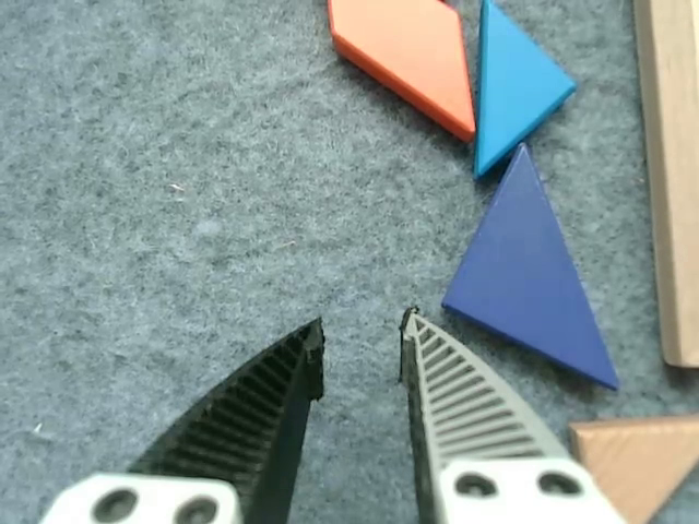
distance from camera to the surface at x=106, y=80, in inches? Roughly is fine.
About 6 inches.
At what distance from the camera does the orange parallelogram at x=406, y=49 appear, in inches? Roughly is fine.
About 5 inches.
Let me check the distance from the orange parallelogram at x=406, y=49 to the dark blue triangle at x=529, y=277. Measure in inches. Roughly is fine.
About 3 inches.
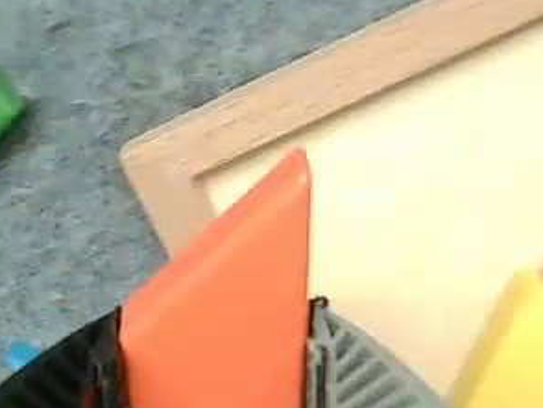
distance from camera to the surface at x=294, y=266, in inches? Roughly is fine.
About 5 inches.
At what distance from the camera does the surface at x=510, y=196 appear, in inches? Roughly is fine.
About 6 inches.
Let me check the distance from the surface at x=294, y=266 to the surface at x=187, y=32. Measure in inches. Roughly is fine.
About 2 inches.
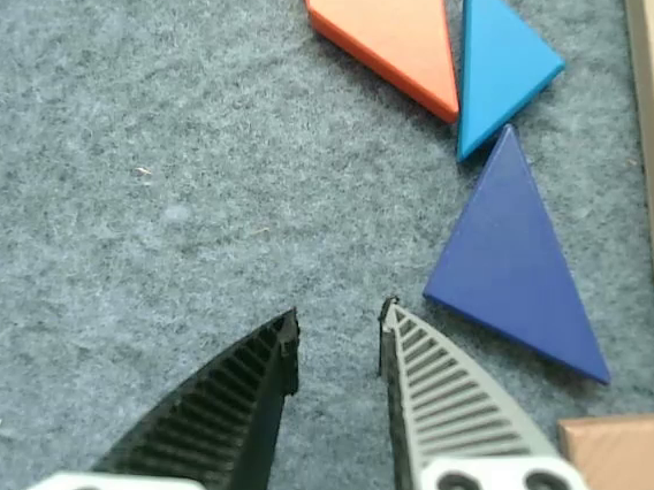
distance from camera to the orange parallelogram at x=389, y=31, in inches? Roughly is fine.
About 5 inches.
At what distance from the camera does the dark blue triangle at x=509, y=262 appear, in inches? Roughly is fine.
About 5 inches.
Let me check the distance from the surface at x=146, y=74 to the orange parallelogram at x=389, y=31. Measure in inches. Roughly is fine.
About 3 inches.
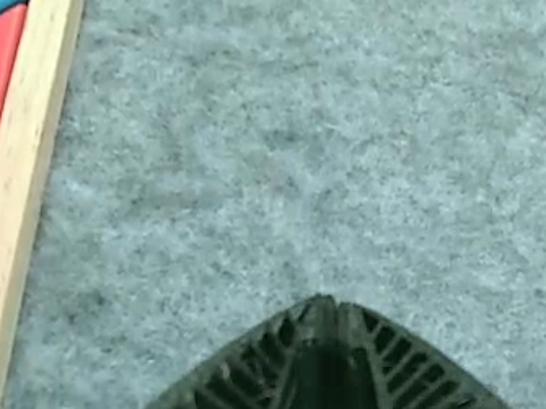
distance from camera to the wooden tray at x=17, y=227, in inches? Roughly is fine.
About 7 inches.
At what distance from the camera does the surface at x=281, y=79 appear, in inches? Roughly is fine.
About 7 inches.
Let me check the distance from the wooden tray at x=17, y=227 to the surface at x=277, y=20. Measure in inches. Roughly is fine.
About 3 inches.
